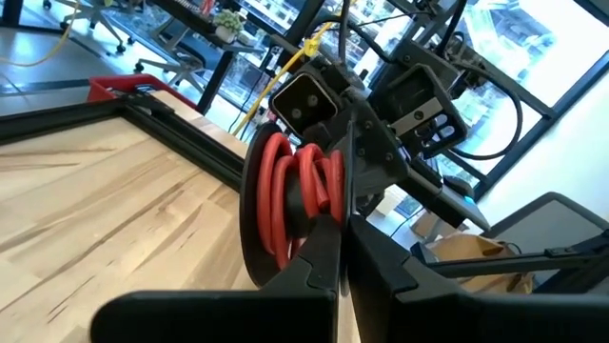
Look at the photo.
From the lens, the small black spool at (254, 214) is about 11.7 cm away.
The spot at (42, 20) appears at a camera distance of 229.1 cm.
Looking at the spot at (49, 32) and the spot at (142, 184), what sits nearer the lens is the spot at (142, 184).
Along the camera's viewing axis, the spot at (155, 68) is 267.9 cm out.
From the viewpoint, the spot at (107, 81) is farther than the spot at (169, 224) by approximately 140.4 cm.
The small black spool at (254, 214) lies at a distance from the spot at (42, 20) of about 315.7 cm.
